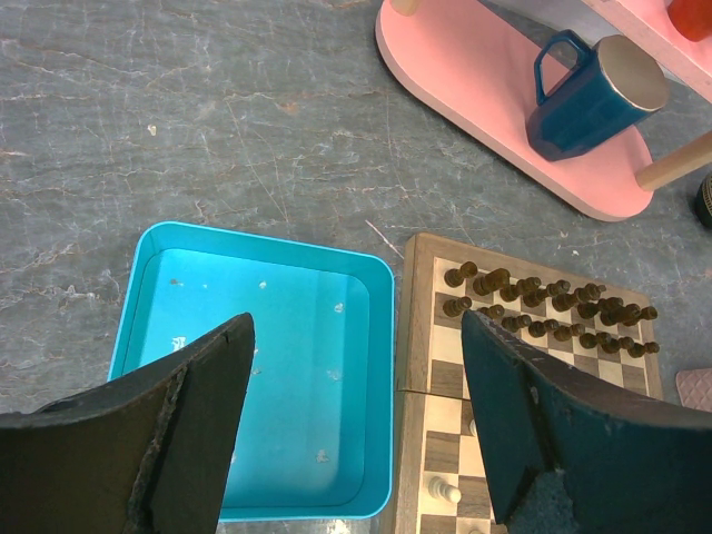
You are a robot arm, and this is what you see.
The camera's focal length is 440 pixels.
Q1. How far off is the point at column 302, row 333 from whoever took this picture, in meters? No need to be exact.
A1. 0.36 meters from the camera.

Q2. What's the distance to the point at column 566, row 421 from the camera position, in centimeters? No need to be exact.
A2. 7 centimeters or so.

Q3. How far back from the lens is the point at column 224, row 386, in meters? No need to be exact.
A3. 0.12 meters from the camera.

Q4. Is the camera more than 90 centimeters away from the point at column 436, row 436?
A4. no

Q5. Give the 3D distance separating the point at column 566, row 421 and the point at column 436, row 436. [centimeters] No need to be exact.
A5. About 29 centimeters, straight-line.

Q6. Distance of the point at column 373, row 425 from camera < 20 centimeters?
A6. no

